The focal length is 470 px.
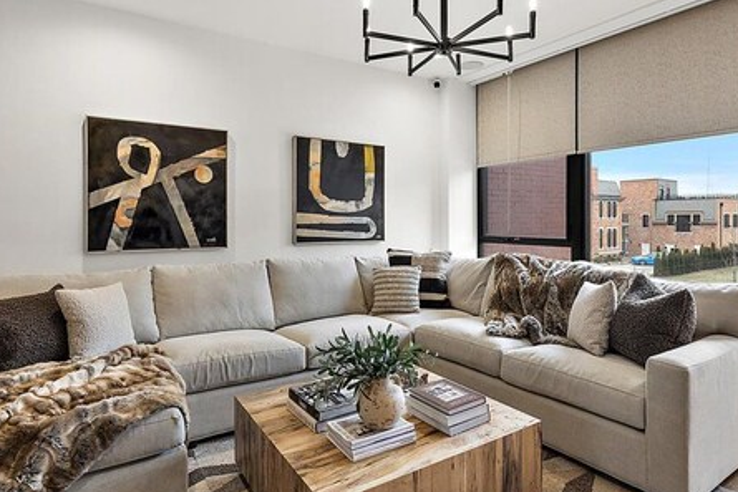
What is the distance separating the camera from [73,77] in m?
3.11

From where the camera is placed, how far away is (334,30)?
11.5 feet

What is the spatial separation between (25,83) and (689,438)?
406cm

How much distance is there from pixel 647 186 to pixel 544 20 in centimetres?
150

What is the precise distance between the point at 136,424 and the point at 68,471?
254 mm

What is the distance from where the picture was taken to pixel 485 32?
346cm

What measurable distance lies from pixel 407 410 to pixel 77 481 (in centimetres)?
128

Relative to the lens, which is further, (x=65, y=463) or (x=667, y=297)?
(x=667, y=297)

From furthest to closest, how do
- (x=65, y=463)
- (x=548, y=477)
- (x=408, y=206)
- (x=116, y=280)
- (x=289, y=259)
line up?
(x=408, y=206)
(x=289, y=259)
(x=116, y=280)
(x=548, y=477)
(x=65, y=463)

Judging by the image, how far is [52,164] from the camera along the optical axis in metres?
3.09

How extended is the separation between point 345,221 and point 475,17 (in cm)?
196

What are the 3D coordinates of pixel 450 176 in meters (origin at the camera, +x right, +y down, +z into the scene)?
(0.83, -0.72, 4.74)

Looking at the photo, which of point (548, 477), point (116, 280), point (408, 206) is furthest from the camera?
point (408, 206)

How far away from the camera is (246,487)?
227cm

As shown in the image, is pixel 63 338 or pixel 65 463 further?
pixel 63 338

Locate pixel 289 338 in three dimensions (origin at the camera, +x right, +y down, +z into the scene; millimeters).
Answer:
(-517, 600, 3134)

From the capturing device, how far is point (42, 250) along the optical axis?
310cm

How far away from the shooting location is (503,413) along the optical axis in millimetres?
2084

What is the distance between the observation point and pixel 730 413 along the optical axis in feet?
7.03

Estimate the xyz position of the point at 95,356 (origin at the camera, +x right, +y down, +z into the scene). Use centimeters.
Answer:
(-142, 57, 253)

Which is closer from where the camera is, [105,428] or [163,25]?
[105,428]

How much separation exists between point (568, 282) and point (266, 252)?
2315 millimetres

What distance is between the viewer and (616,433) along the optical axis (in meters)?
2.19
